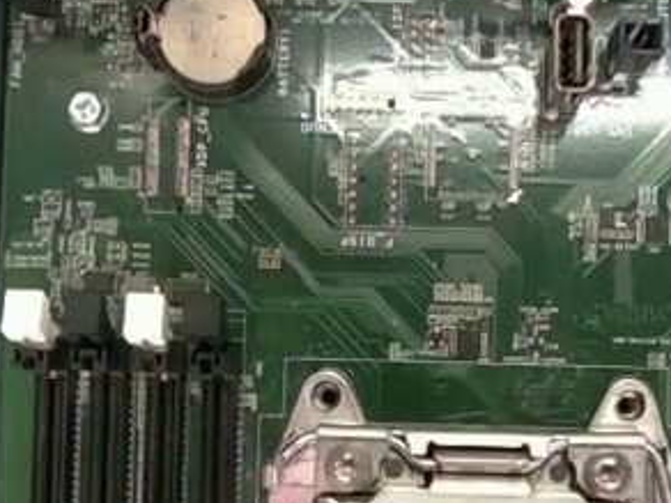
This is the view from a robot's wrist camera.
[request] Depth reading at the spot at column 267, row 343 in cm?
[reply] That's 17.0 cm.
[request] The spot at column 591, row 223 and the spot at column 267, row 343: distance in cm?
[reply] That's roughly 6.4 cm.
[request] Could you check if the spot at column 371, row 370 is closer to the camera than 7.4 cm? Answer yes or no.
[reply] No.
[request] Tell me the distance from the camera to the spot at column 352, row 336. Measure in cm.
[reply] That's 16.9 cm.
